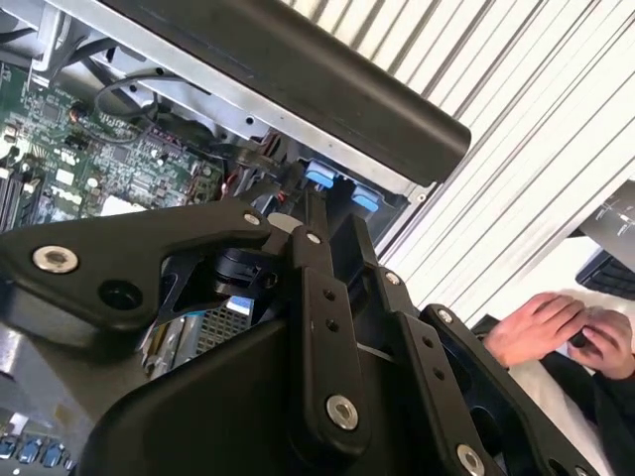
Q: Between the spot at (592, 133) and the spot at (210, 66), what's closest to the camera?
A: spot at (210, 66)
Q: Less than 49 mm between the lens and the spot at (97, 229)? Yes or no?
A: no
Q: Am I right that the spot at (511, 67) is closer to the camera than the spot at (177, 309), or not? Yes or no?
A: no
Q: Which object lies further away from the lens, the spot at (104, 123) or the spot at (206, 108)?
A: spot at (104, 123)
